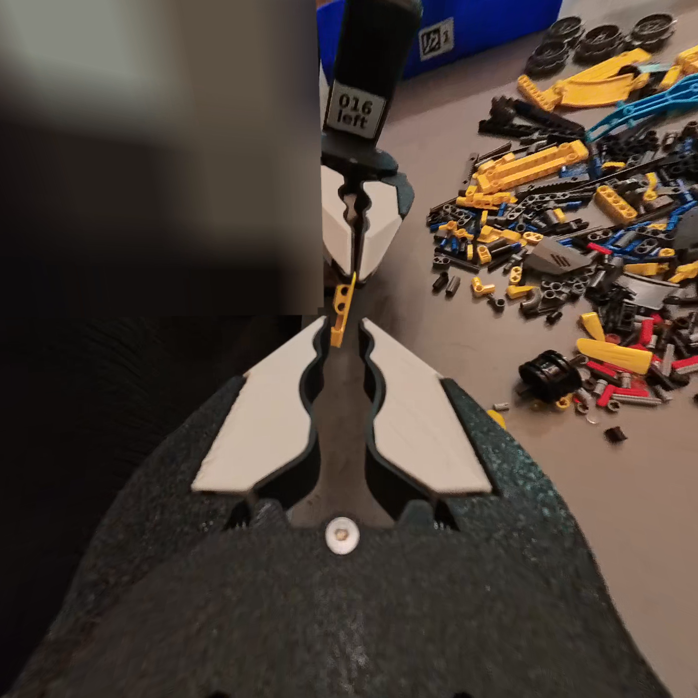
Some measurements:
Between point (x=428, y=109) and point (x=692, y=441), the more distant from the lens is point (x=428, y=109).
The z-distance from the camera to the black hub seen at (x=548, y=372) is 18.4 cm.
The image puts point (x=594, y=274) at a depth of 22.0 cm.
The distance between the lens and point (x=561, y=445) is 19.0 cm.
From where the picture was taken, point (x=172, y=354) is about 22.0 cm away.
Measured from the camera, point (x=514, y=491) is 6.3 cm away.
Point (x=654, y=34) is at a depth of 27.9 cm.
